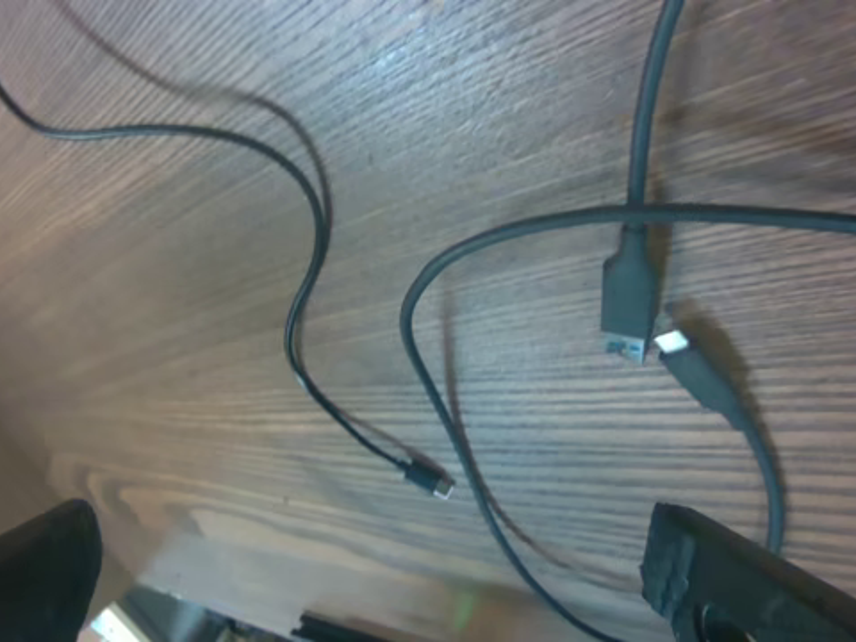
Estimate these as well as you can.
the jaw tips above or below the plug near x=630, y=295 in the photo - below
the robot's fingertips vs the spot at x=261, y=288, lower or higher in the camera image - lower
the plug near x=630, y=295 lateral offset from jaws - 72 millimeters right
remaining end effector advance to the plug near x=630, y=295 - 85 millimeters
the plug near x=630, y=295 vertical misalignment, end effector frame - 8 millimeters up
